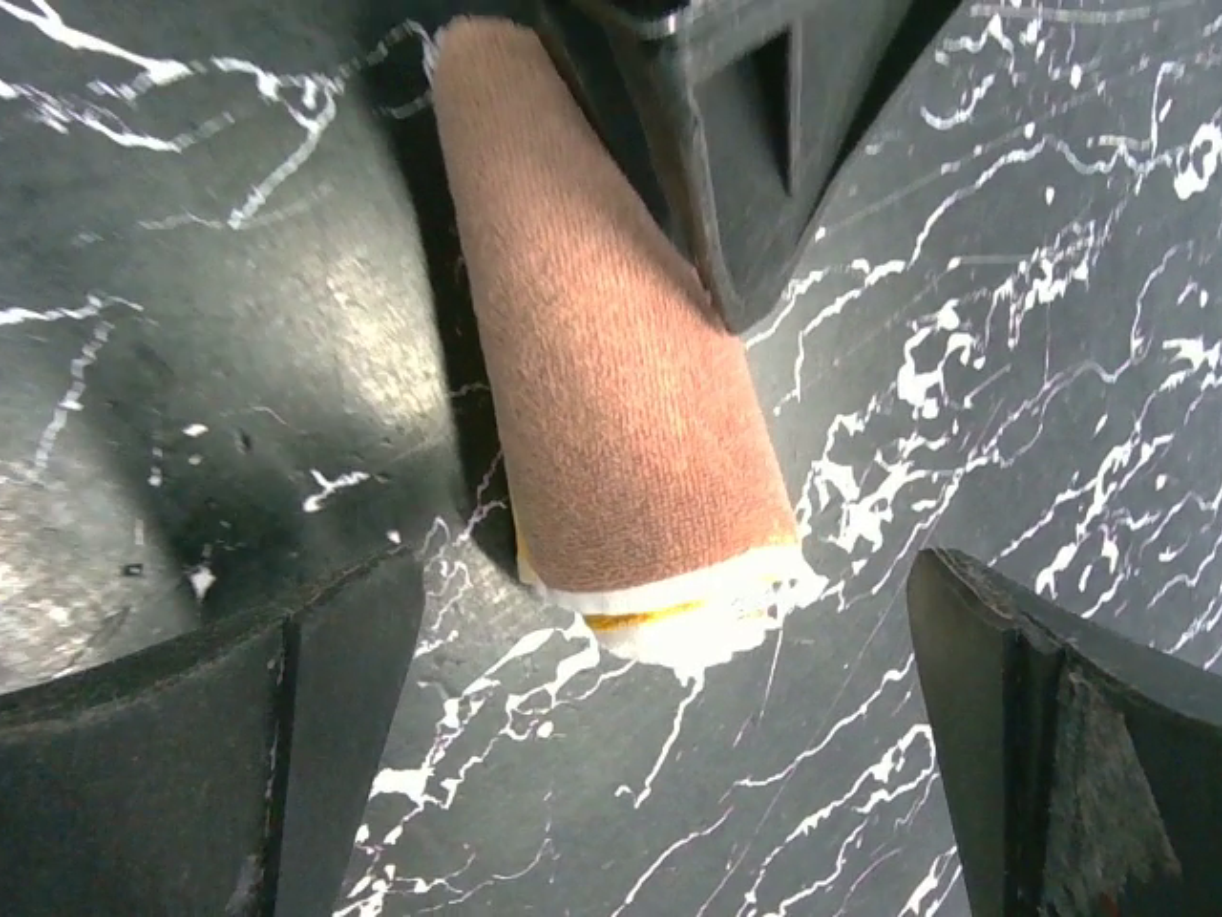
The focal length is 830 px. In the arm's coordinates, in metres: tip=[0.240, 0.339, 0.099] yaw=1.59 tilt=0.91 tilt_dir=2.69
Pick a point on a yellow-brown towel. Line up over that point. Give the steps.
Yellow-brown towel: pixel (650, 495)
Where the gripper would land: (571, 527)
Gap right in the image ≈ 0.014 m
Gap up in the image ≈ 0.008 m
Image right, in the arm's axes = (cos(yaw), sin(yaw)) = (cos(1.59), sin(1.59)) = (-0.019, 1.000)
Image up, in the arm's axes = (-sin(yaw), cos(yaw)) = (-1.000, -0.019)
Move = gap right * image right + gap up * image up = 0.014 * (-0.019, 1.000) + 0.008 * (-1.000, -0.019) = (-0.008, 0.014) m
New position = tip + move = (0.240, 0.339) + (-0.008, 0.014) = (0.232, 0.353) m
Distance to move = sqrt((-0.008)^2 + 0.014^2) = 0.016 m
Lined up before the move (within 0.02 m)? 0.016 < 0.02, so yes
